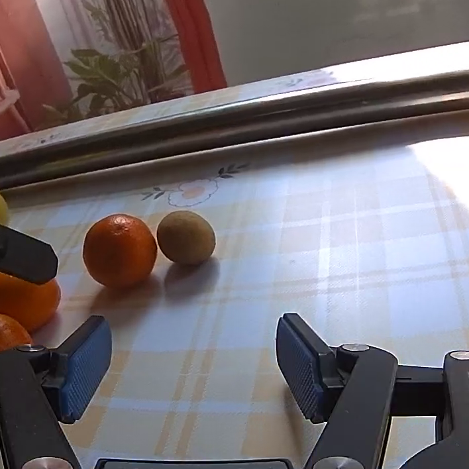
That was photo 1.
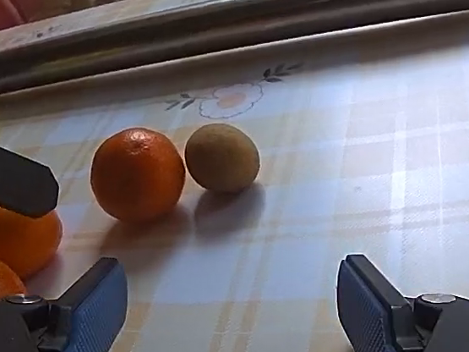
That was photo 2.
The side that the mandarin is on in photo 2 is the left.
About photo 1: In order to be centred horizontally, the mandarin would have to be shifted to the right.
